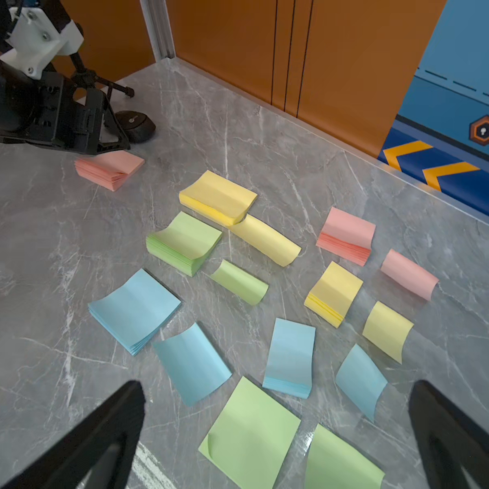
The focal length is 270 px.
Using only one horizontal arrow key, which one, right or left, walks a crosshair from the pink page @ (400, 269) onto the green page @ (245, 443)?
left
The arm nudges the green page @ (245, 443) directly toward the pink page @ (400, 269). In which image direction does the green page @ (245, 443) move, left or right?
right
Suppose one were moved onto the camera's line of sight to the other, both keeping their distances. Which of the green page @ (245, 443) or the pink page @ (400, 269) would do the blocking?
the green page
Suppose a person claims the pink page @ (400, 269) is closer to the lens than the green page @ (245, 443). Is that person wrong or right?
wrong
